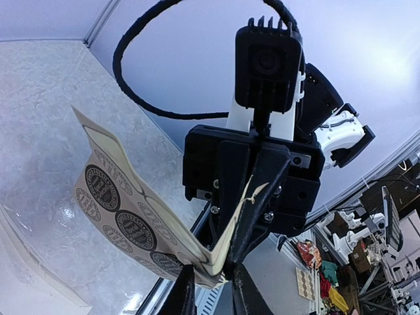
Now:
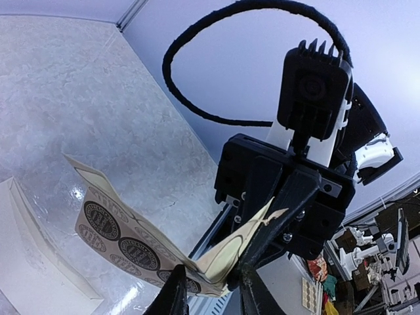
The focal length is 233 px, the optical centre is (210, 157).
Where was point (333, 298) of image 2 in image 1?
[336, 284]
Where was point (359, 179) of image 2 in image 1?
[334, 162]
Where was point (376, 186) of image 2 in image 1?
[354, 167]
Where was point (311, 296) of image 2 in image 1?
[307, 285]
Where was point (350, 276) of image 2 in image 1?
[347, 260]
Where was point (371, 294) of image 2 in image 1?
[374, 275]
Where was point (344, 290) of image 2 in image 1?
[346, 275]
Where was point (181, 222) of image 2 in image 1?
hidden
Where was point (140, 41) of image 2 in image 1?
[108, 54]
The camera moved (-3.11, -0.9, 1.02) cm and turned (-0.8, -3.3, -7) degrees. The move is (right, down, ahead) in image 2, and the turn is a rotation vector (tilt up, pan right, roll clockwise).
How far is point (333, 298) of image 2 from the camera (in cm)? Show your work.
Same point in image 1: (336, 284)
Lens distortion: too large to triangulate
Depth ≈ 226.7 cm
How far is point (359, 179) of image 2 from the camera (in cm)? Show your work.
Same point in image 1: (334, 162)
Lens distortion: too large to triangulate
Depth ≈ 42.7 cm
